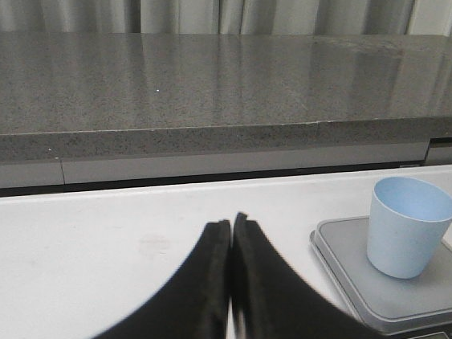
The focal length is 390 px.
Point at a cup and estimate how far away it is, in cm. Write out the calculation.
Location: (405, 246)
Edge pixels: (389, 274), (421, 180)
Apparent size = sqrt((421 - 389)^2 + (274 - 180)^2) = 99 px
Actual size ≈ 10.0 cm
Distance from the camera = focal length * actual size / apparent size = 390 * 10.0 / 99 = 39.4 cm
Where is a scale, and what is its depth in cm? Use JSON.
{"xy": [433, 312], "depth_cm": 36.6}
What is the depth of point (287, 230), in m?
0.516
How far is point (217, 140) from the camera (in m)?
0.571
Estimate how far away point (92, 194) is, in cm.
56.9
